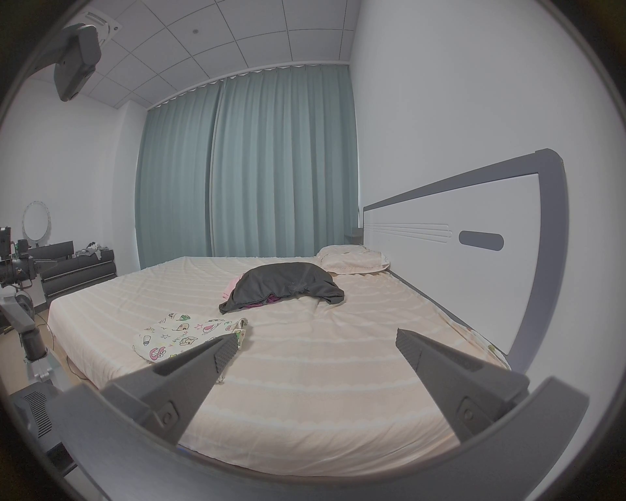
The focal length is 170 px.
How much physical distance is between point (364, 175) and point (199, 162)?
1.972 m

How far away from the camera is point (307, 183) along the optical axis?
1.756 metres

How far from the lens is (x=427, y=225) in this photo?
0.573 meters

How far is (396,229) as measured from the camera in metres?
0.860

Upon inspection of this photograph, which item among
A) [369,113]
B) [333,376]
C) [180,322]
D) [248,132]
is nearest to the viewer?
[333,376]

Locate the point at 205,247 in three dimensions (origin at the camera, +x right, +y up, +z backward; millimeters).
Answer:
(-1294, 42, -1849)

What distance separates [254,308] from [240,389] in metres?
0.353

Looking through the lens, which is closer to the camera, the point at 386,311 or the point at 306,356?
the point at 306,356

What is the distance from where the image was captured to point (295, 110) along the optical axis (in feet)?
5.383

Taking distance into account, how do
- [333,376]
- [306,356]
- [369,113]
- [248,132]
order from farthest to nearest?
[248,132] → [369,113] → [306,356] → [333,376]

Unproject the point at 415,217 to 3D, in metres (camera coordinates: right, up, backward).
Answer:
(0.451, 0.149, -0.661)

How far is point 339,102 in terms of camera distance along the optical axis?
161.7cm

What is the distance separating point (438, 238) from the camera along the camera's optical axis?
0.505m

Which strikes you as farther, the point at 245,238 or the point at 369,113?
the point at 245,238

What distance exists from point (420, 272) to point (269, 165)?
1771 mm

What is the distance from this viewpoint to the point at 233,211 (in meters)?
1.809

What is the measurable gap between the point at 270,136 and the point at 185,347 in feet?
6.765

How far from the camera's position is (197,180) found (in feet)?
5.740

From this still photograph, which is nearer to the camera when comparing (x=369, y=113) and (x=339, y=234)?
(x=369, y=113)

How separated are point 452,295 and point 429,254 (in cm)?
18.9

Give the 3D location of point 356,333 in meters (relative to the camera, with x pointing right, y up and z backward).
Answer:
(0.126, -0.235, -0.444)

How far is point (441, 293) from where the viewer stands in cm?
48.4

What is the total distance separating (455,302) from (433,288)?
0.420 feet
